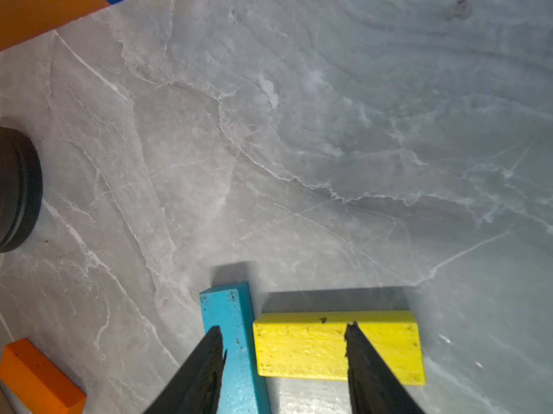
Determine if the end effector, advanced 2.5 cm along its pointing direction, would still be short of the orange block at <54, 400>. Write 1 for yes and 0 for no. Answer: 1
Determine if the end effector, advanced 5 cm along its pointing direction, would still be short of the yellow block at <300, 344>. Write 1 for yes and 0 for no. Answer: 0
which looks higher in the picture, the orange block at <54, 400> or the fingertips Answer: In the picture, the fingertips appear higher than the orange block at <54, 400>.
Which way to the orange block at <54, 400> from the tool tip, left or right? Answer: From what I can see, left.
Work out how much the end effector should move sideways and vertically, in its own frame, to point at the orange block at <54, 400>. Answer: Move 18.5 cm to the left and 12.7 cm down.
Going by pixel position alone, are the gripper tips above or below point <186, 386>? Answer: The gripper tips appear above point <186, 386> in the picture.
